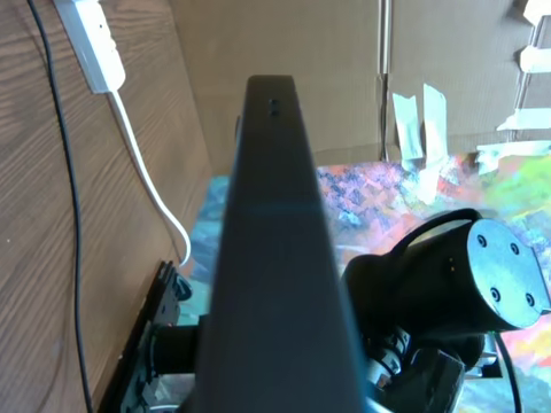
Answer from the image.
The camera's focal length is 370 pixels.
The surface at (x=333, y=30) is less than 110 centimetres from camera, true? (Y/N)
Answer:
Y
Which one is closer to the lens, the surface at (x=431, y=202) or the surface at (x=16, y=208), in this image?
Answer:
the surface at (x=16, y=208)
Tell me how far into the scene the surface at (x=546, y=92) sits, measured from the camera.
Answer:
approx. 83.4 centimetres
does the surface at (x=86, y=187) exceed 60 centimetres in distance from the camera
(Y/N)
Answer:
N
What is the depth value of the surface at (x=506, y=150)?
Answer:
approx. 92.1 centimetres
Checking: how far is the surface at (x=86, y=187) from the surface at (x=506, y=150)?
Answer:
approx. 93.9 centimetres
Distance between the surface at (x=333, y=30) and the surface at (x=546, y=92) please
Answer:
approx. 50.5 centimetres
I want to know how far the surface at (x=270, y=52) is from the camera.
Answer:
approx. 81.1 centimetres
